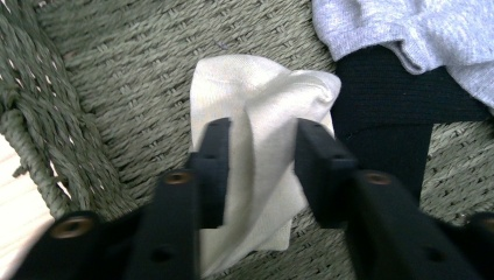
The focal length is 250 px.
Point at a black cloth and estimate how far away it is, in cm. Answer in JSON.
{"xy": [392, 103], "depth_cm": 15.2}
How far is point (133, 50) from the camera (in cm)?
16.0
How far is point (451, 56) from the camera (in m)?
0.146
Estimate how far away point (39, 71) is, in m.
0.127
